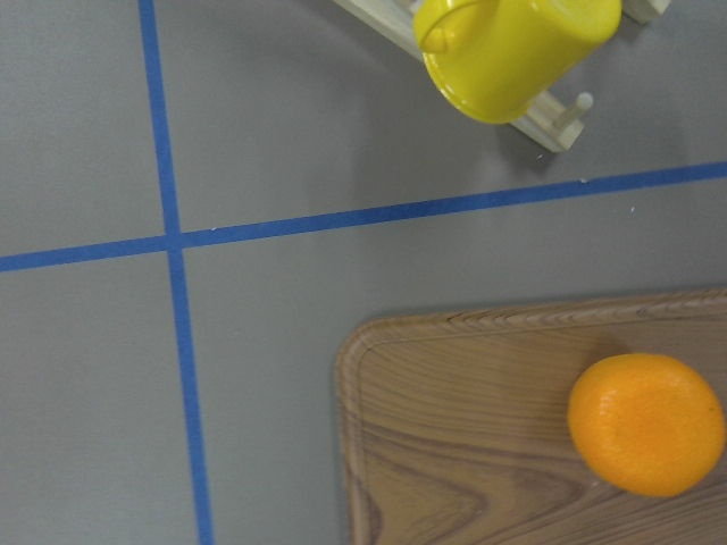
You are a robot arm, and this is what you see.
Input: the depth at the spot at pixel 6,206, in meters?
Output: 0.348
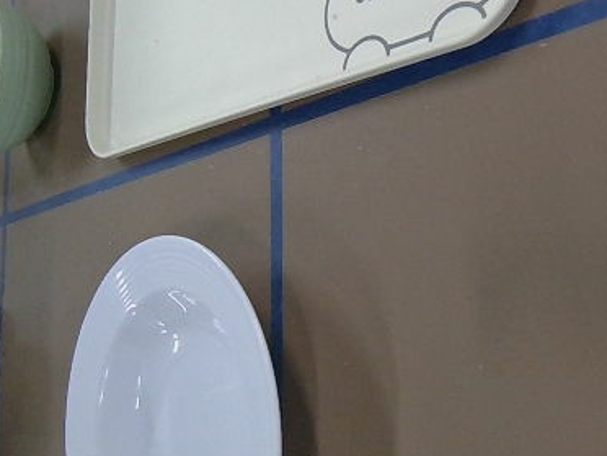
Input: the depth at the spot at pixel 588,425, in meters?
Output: 0.266
